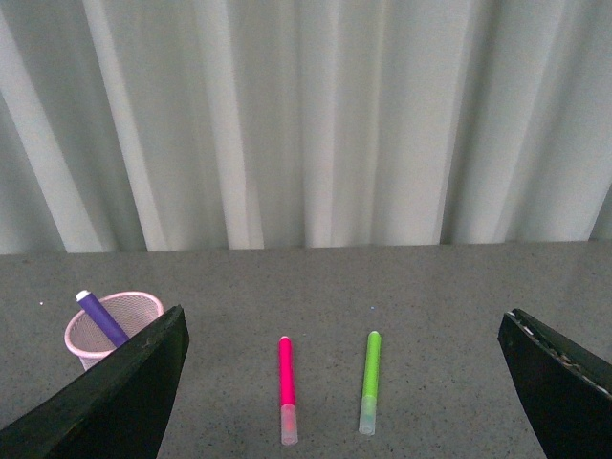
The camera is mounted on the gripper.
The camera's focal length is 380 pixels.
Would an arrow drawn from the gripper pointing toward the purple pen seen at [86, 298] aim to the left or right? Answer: left
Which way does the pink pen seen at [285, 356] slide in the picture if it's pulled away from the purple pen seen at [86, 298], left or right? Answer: right
